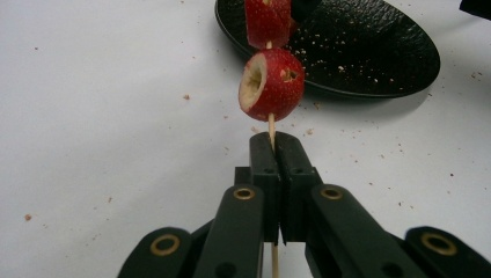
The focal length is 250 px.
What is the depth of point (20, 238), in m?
0.11
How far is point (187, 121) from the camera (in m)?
0.17
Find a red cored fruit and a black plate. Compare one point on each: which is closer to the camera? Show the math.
Red cored fruit: at (273, 77), depth ≈ 8.4 cm
Black plate: at (365, 51), depth ≈ 23.6 cm
Compare the depths: 8.4 < 23.6
Closer: red cored fruit
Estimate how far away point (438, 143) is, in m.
0.19
